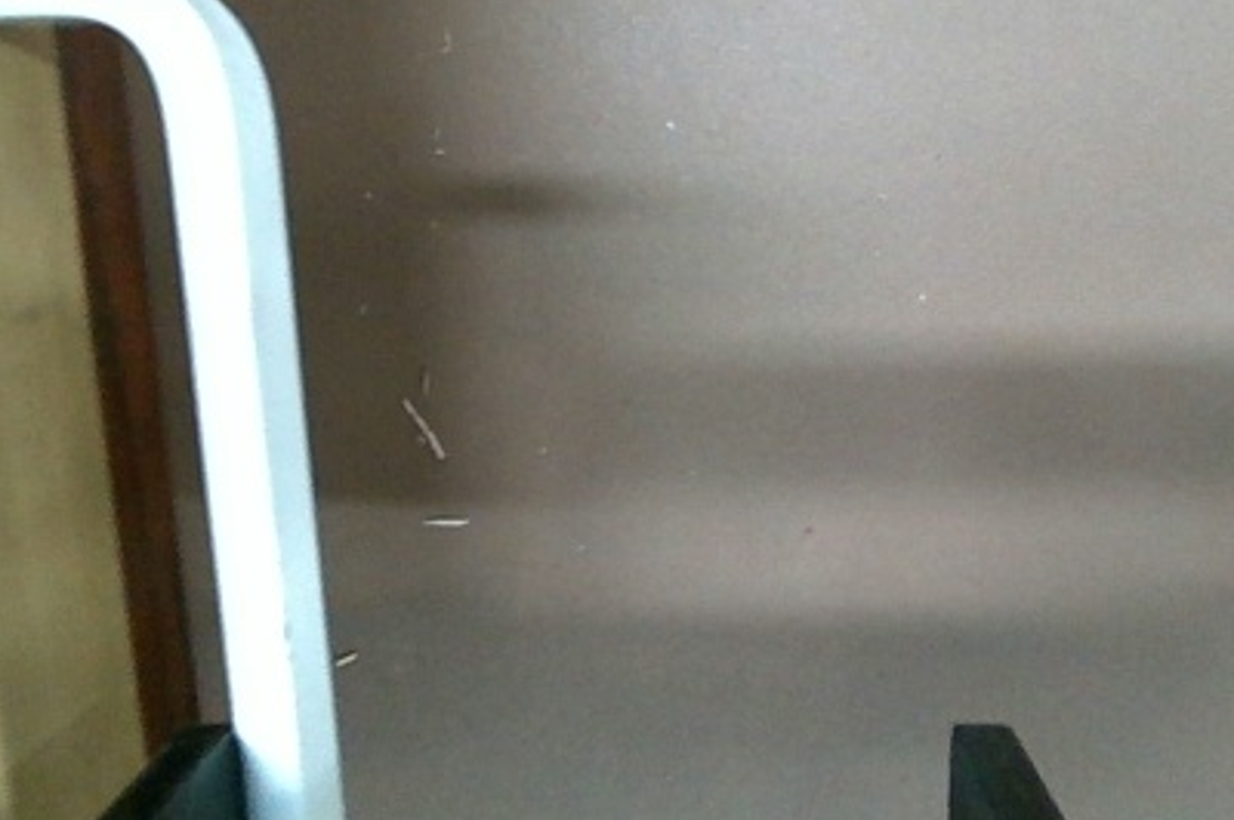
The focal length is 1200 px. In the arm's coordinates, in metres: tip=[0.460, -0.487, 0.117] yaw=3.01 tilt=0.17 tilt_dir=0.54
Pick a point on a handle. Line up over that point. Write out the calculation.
Handle: pixel (251, 414)
Where the gripper would land: (700, 463)
Offset right in the image ≈ -0.035 m
Offset up in the image ≈ 0.055 m
Image right, in the arm's axes = (cos(yaw), sin(yaw)) = (cos(3.01), sin(3.01)) = (-0.991, 0.131)
Image up, in the arm's axes = (-sin(yaw), cos(yaw)) = (-0.131, -0.991)
Move = offset right · image right + offset up · image up = -0.035 · (-0.991, 0.131) + 0.055 · (-0.131, -0.991) = (0.027, -0.059) m
Goal = tip + move = (0.460, -0.487) + (0.027, -0.059) = (0.487, -0.546) m
Distance to move = √(0.027² + (-0.059)²) = 0.065 m
Lined up before the move (within 0.02 m)? 0.065 ≥ 0.02, so no
